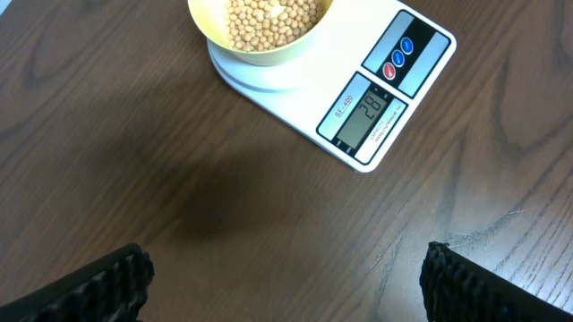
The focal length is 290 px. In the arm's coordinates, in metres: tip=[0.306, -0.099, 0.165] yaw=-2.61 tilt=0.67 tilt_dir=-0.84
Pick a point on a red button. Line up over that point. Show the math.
Red button: at (389, 67)
Where the gripper would land: (316, 236)
Offset right in the image ≈ 0.068 m
Offset up in the image ≈ 0.149 m
Image right, in the arm's axes = (cos(yaw), sin(yaw)) = (cos(-2.61), sin(-2.61)) = (-0.862, -0.507)
Image up, in the arm's axes = (-sin(yaw), cos(yaw)) = (0.507, -0.862)
Move = offset right · image right + offset up · image up = 0.068 · (-0.862, -0.507) + 0.149 · (0.507, -0.862) = (0.017, -0.163) m
Target = tip + move = (0.306, -0.099) + (0.017, -0.163) = (0.323, -0.262) m
Distance to move = √(0.017² + (-0.163)²) = 0.164 m
Already lined up (within 0.02 m)? 0.164 ≥ 0.02, so no
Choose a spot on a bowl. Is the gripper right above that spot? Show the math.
Bowl: at (209, 23)
Where the gripper would land: (316, 236)
Offset right in the image ≈ -0.080 m
Offset up in the image ≈ 0.169 m
Image right, in the arm's axes = (cos(yaw), sin(yaw)) = (cos(-2.61), sin(-2.61)) = (-0.862, -0.507)
Image up, in the arm's axes = (-sin(yaw), cos(yaw)) = (0.507, -0.862)
Move = offset right · image right + offset up · image up = -0.080 · (-0.862, -0.507) + 0.169 · (0.507, -0.862) = (0.155, -0.105) m
Target = tip + move = (0.306, -0.099) + (0.155, -0.105) = (0.461, -0.204) m
Distance to move = √(0.155² + (-0.105)²) = 0.187 m
Lined up (within 0.02 m)? 0.187 ≥ 0.02, so no
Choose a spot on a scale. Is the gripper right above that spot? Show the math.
Scale: at (345, 93)
Where the gripper would land: (316, 236)
Offset right in the image ≈ 0.028 m
Offset up in the image ≈ 0.125 m
Image right, in the arm's axes = (cos(yaw), sin(yaw)) = (cos(-2.61), sin(-2.61)) = (-0.862, -0.507)
Image up, in the arm's axes = (-sin(yaw), cos(yaw)) = (0.507, -0.862)
Move = offset right · image right + offset up · image up = 0.028 · (-0.862, -0.507) + 0.125 · (0.507, -0.862) = (0.039, -0.122) m
Target = tip + move = (0.306, -0.099) + (0.039, -0.122) = (0.345, -0.221) m
Distance to move = √(0.039² + (-0.122)²) = 0.128 m
Lined up (within 0.02 m)? 0.128 ≥ 0.02, so no
